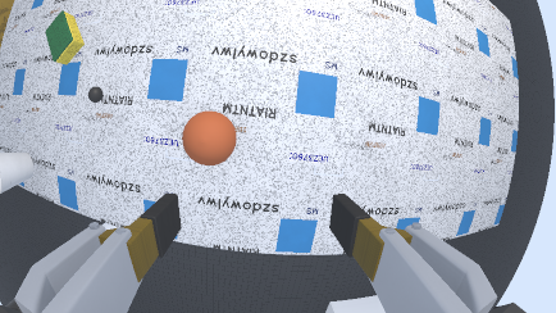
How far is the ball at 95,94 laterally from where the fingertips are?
243 mm to the left
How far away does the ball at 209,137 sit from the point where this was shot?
231 mm
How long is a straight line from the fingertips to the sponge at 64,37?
405 mm
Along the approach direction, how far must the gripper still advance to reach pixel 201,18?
179 mm
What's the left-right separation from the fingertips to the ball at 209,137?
49 mm to the left
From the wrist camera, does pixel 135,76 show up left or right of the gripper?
Left
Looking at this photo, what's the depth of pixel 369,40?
290 mm
